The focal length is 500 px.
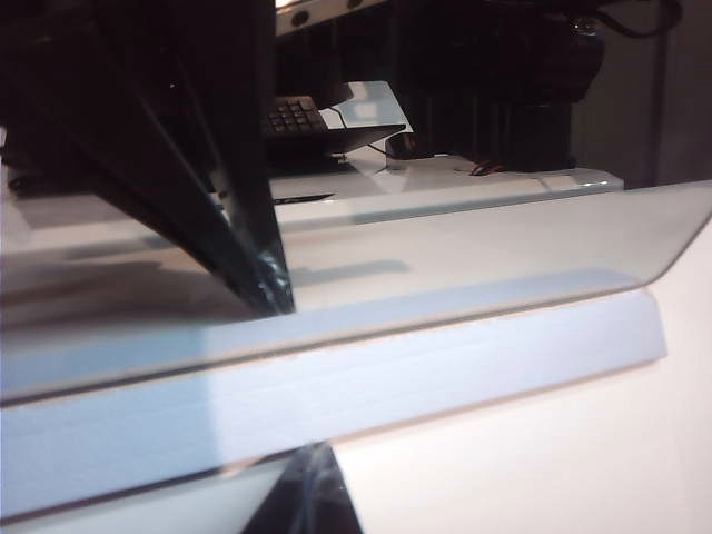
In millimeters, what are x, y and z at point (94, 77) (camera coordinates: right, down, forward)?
(-39, -28, 73)

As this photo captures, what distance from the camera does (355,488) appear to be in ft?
0.316

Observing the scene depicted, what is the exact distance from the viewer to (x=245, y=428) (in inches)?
3.62

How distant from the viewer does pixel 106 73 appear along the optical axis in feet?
0.241

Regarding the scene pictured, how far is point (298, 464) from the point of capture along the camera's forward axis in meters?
0.089

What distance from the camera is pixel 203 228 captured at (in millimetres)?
99

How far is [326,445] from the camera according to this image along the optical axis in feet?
0.308

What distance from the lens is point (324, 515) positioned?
0.257ft

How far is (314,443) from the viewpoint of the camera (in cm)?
9.5

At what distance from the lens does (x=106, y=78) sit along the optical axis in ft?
0.242
